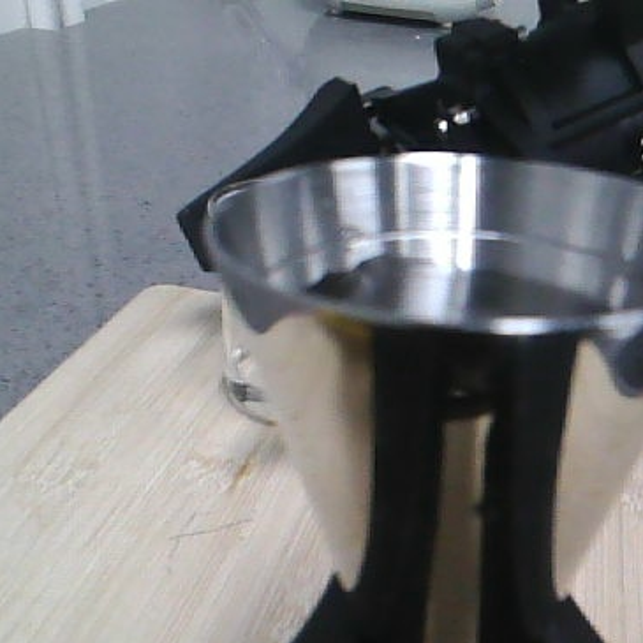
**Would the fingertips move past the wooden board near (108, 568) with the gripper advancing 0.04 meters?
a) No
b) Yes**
a) No

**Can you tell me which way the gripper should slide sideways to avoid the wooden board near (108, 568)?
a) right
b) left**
a) right

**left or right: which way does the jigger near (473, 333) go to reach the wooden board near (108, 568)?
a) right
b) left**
b) left

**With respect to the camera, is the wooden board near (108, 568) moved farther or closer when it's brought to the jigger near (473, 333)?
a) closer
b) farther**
a) closer

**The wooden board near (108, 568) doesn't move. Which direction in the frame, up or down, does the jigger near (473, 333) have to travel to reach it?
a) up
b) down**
b) down

